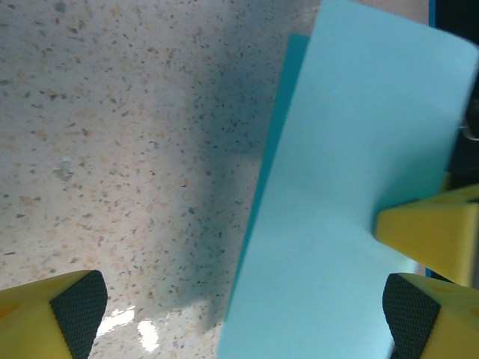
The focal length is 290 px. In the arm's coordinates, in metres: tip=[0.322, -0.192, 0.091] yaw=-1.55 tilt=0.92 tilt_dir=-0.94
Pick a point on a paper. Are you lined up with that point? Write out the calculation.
Paper: at (379, 99)
Where the gripper would land if it went straight down: (128, 245)
Offset right in the image ≈ 0.073 m
Offset up in the image ≈ 0.072 m
Image right, in the arm's axes = (cos(yaw), sin(yaw)) = (cos(-1.55), sin(-1.55)) = (0.021, -1.000)
Image up, in the arm's axes = (-sin(yaw), cos(yaw)) = (1.000, 0.021)
Move = offset right * image right + offset up * image up = 0.073 * (0.021, -1.000) + 0.072 * (1.000, 0.021) = (0.074, -0.071) m
Goal = tip + move = (0.322, -0.192) + (0.074, -0.071) = (0.396, -0.263) m
Length of the move = sqrt(0.074^2 + (-0.071)^2) = 0.103 m
Lined up (within 0.02 m)? 0.103 >= 0.02, so no
